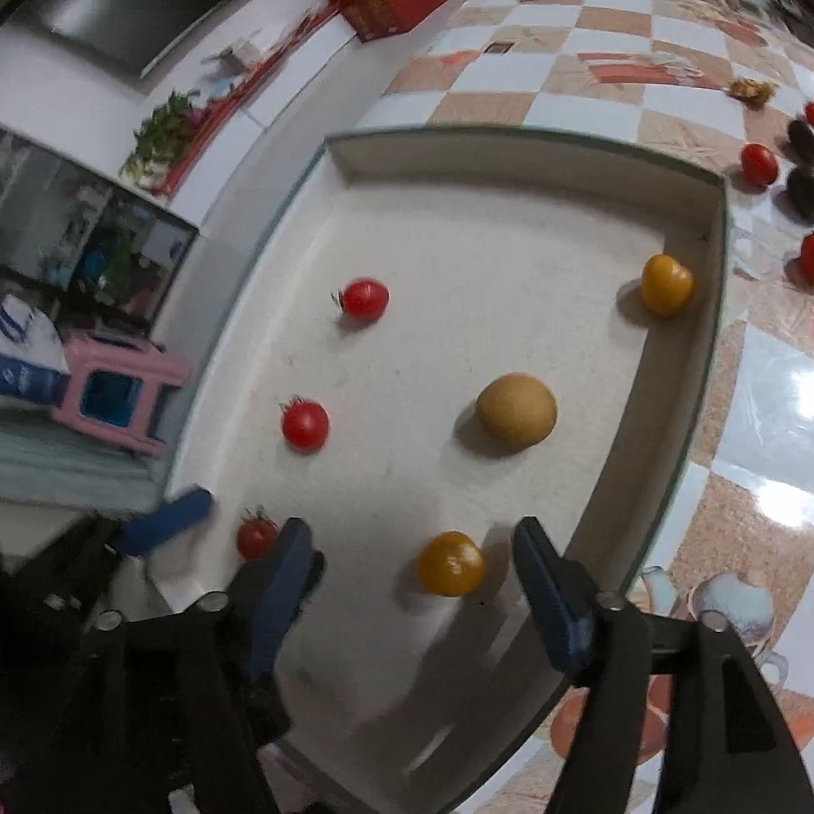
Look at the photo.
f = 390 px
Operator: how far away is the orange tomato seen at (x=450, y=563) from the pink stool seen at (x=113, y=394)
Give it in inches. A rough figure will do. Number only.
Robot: 59
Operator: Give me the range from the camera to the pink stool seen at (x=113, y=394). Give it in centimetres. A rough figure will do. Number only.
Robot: 111
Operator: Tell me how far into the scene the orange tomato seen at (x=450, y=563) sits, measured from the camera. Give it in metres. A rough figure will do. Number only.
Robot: 0.12
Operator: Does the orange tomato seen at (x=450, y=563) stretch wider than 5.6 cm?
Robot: no
